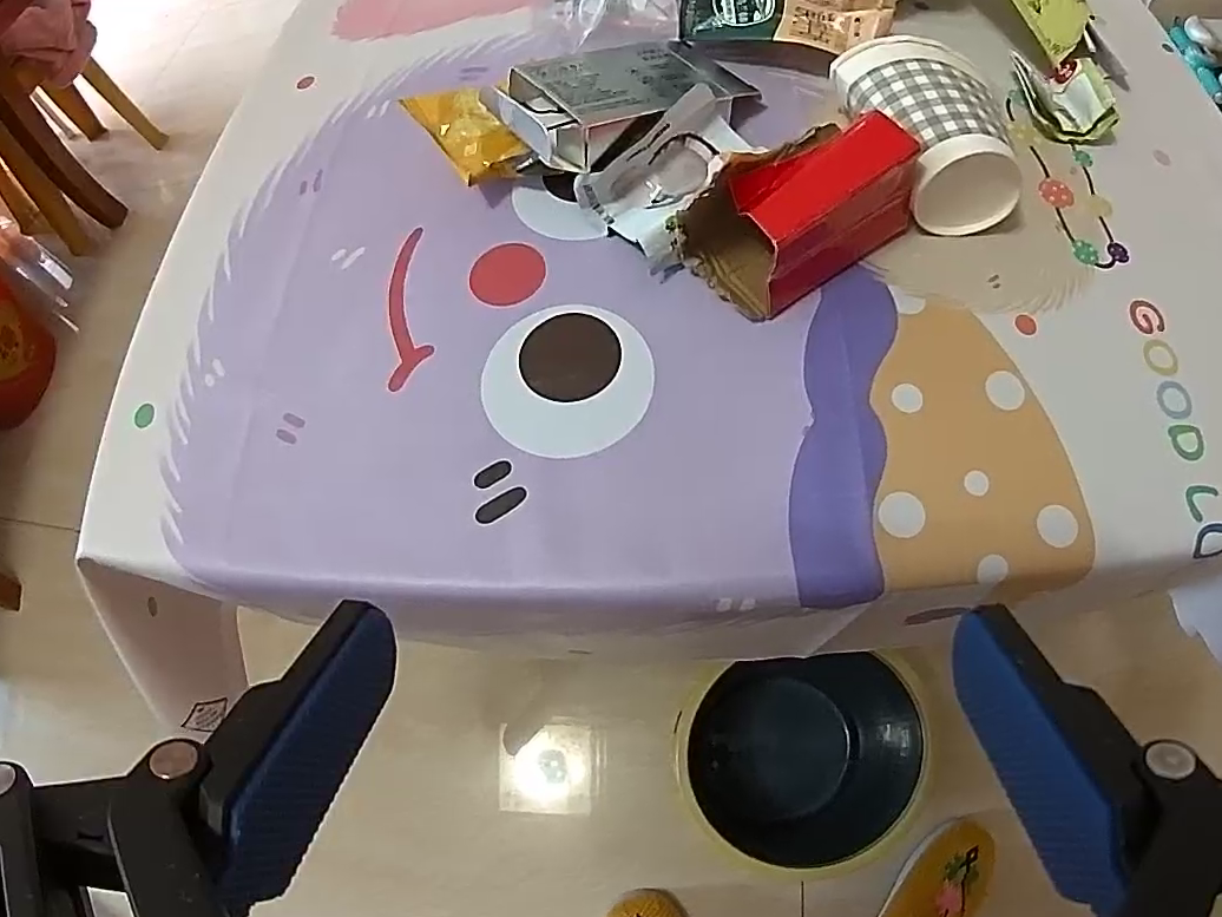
Is the red box at (790, 222)'s width under 10 cm?
(1) No (2) Yes
Answer: (2)
